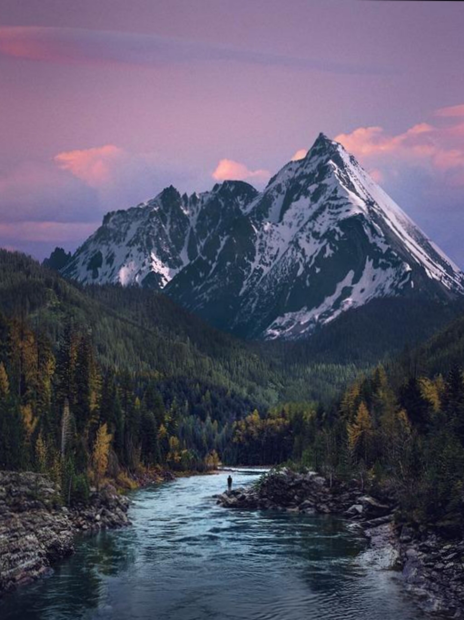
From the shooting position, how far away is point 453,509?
71688 mm

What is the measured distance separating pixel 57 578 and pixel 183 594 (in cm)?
1208

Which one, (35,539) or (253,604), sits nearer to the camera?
(253,604)

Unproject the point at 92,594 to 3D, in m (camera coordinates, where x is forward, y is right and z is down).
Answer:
(61.31, -11.55, 23.58)

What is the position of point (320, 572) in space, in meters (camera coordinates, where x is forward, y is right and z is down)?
(68.88, 8.26, 24.41)

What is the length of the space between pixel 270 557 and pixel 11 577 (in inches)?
1033

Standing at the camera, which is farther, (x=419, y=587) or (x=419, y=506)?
(x=419, y=506)

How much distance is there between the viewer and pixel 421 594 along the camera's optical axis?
194ft

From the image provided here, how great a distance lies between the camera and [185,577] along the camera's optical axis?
2660 inches

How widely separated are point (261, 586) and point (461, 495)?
22.2 metres

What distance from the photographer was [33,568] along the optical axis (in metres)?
66.0

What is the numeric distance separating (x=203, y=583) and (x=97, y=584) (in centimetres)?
921

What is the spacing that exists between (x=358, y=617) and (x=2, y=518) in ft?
117

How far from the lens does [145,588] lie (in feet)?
207

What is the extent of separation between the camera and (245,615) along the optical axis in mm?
55406

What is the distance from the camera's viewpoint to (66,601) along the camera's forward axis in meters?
59.1

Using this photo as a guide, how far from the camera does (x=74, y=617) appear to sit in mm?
54938

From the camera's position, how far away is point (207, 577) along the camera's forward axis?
67688 mm

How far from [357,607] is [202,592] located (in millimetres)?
13392

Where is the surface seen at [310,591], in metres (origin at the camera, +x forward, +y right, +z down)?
(62.12, 6.62, 23.60)

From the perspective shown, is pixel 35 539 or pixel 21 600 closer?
pixel 21 600
